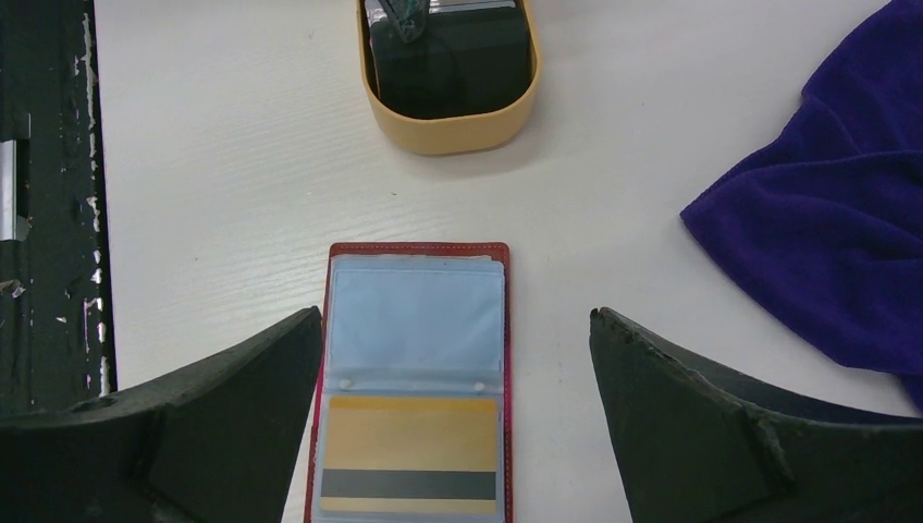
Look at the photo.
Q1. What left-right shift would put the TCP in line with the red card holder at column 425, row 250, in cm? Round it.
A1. My estimate is 2 centimeters to the left.

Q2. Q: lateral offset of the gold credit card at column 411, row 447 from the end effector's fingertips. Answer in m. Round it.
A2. Looks like 0.02 meters to the left.

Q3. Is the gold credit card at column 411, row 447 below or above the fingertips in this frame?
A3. In the frame, the gold credit card at column 411, row 447 is below the fingertips.

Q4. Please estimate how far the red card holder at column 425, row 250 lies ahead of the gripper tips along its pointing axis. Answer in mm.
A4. 96 millimeters.

